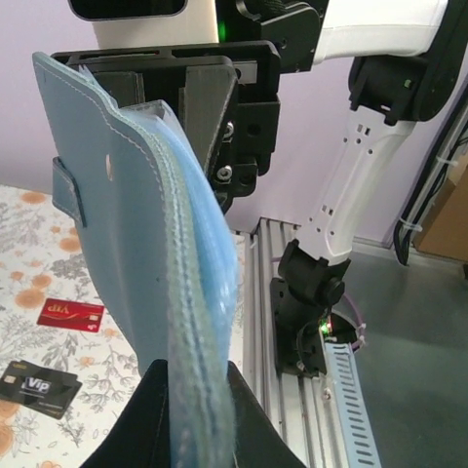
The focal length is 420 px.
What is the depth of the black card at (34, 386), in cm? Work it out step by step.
Physical span ≈ 8.8 cm
Edge pixels: (3, 376), (72, 398)
Apparent span = √((72 - 3)² + (398 - 376)²) = 72 px
Depth = focal length × physical span / apparent span = 420 × 8.8 / 72 = 51.3 cm
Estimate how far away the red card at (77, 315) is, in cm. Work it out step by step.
Physical span ≈ 8.2 cm
Edge pixels: (42, 311), (100, 319)
Apparent span = √((100 - 42)² + (319 - 311)²) = 59 px
Depth = focal length × physical span / apparent span = 420 × 8.2 / 59 = 58.4 cm
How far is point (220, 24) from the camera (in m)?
0.259
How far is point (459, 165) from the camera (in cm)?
80.3
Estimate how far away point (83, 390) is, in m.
0.505
